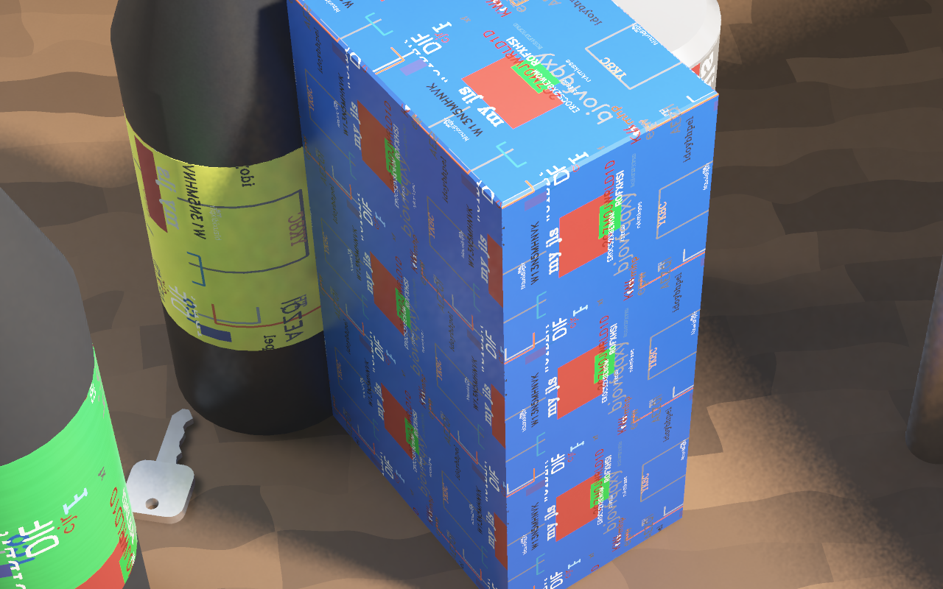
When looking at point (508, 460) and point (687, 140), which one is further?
point (508, 460)

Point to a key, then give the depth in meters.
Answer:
[163,478], 0.649 meters

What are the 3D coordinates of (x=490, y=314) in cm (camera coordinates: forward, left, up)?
(52.3, -0.4, -0.5)

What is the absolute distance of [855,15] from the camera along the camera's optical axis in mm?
780

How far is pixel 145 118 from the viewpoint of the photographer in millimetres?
574

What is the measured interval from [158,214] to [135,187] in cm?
13.2

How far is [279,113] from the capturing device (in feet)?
1.861

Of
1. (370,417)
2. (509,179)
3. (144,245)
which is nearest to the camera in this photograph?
(509,179)

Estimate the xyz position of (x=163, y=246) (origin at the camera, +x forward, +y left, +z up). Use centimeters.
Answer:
(61.4, 8.6, 1.3)

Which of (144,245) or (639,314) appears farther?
(144,245)

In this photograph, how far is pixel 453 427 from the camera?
581mm

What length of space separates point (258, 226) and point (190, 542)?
103 mm

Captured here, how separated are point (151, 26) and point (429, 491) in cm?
15.6

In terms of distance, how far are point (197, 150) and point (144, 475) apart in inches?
4.79

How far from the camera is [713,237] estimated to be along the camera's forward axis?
71.2 centimetres

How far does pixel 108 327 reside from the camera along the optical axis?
692mm

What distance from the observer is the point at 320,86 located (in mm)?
549

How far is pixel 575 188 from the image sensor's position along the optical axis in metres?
0.501
